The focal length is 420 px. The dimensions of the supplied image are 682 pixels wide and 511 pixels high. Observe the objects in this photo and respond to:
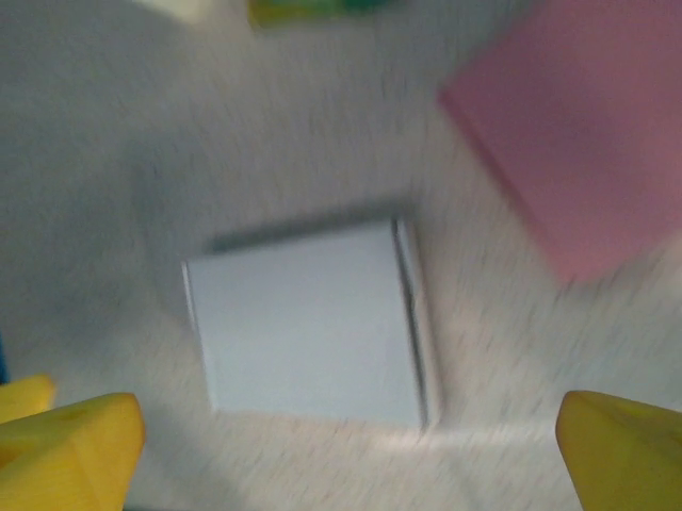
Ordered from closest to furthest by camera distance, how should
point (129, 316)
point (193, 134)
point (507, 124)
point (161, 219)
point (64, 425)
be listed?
point (64, 425) → point (507, 124) → point (193, 134) → point (161, 219) → point (129, 316)

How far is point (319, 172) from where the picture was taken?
1.032 ft

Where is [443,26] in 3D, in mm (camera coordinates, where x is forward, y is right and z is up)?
(258, 63, 146)

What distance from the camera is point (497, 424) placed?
0.870 feet

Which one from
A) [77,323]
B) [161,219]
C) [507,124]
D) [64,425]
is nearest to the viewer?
[64,425]

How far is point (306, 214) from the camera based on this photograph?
32.5 cm

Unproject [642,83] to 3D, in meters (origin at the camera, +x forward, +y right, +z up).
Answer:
(0.187, 0.136, 0.080)

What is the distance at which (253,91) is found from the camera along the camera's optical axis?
33.9cm

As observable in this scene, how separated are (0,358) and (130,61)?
21.02 inches

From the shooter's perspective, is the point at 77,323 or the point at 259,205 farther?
the point at 77,323

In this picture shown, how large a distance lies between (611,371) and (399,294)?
125 mm

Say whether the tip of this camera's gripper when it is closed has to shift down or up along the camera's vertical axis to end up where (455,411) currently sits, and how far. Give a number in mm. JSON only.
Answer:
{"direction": "down", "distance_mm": 67}

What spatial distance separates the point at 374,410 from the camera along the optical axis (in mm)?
278

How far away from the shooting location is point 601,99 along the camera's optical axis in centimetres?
19.6

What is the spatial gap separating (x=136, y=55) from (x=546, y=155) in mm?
396

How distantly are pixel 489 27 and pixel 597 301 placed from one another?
0.171m

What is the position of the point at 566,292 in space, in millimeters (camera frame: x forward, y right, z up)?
(238, 128, -19)

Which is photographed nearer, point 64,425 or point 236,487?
point 64,425

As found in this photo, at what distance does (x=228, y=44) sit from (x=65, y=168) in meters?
0.290

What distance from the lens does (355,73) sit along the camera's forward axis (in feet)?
0.956

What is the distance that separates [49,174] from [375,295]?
1.578 feet

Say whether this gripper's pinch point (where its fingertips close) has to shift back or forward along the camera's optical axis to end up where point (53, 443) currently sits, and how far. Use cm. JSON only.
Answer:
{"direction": "back", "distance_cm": 2.4}

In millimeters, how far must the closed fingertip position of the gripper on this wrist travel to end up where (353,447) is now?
256

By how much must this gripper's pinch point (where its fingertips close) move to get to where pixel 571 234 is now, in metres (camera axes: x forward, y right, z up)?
(0.115, 0.114, 0.047)

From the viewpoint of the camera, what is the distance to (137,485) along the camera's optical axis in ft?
1.590

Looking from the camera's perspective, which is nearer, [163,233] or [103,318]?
[163,233]

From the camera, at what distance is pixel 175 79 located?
38.5 centimetres
